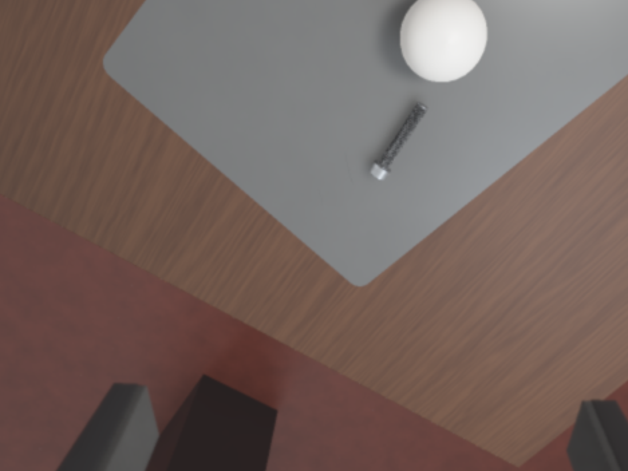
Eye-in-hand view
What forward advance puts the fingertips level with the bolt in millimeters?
340 mm
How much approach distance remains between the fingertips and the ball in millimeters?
298 mm
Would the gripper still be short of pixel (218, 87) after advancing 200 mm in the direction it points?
yes
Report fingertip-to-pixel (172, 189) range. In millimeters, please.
407 mm
